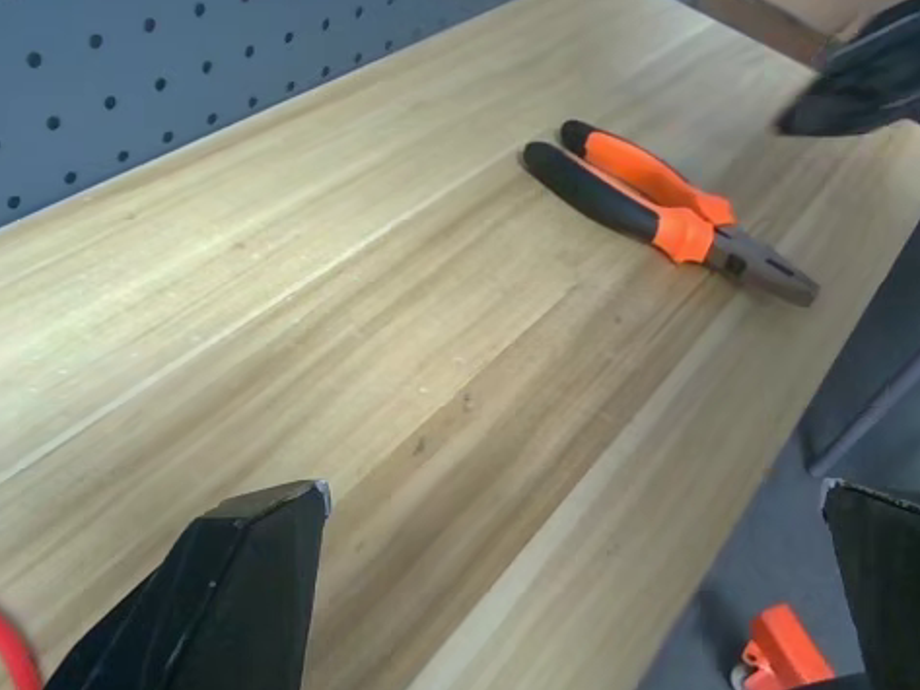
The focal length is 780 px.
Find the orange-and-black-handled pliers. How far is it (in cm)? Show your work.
Position in the image: (617, 183)
Edge pixels: (537, 142), (817, 285)
Apparent size = √((817 − 537)² + (285 − 142)²) = 314 px
Physical size ≈ 15.1 cm
Distance from the camera = focal length × physical size / apparent size = 780 × 15.1 / 314 = 37.5 cm
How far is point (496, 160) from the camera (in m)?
0.39
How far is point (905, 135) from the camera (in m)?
0.50
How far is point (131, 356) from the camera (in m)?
0.27
